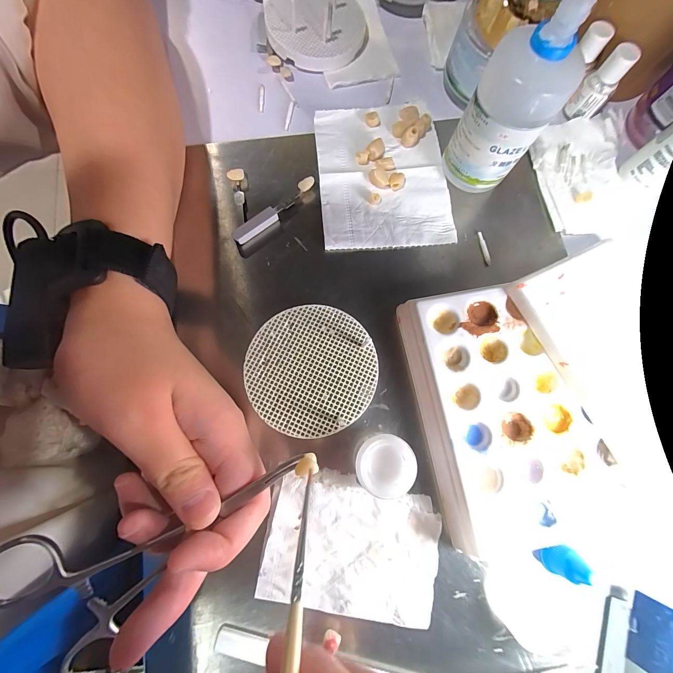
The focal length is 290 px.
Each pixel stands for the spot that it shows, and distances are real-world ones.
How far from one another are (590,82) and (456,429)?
10.34 inches

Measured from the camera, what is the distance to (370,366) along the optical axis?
0.572 feet

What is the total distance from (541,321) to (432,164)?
136mm

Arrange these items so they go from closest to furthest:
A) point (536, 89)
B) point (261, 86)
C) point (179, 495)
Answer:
point (179, 495) < point (536, 89) < point (261, 86)

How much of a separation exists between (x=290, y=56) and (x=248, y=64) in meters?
0.035

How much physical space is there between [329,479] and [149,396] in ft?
0.336

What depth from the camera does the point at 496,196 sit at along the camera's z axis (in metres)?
0.213

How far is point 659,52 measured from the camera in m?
0.201

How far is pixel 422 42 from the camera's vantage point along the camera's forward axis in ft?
0.797

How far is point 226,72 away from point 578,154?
10.93 inches

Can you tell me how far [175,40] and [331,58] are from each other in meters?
0.130

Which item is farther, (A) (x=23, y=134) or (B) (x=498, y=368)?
(A) (x=23, y=134)

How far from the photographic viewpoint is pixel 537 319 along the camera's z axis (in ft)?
0.532

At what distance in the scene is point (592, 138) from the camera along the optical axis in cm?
22.2

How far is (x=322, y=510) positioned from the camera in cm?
16.3

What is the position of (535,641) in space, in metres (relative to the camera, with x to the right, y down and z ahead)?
(0.104, 0.160, 0.153)

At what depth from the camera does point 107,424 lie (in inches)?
4.37

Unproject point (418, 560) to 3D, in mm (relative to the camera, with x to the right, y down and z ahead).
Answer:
(45, 121, 158)

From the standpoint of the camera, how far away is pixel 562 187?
8.34 inches

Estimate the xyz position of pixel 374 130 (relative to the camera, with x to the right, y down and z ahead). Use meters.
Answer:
(0.029, -0.156, 0.221)

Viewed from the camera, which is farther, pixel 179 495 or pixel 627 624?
pixel 627 624

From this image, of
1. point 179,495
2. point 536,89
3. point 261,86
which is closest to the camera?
point 179,495

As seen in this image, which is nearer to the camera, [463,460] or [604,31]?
[463,460]
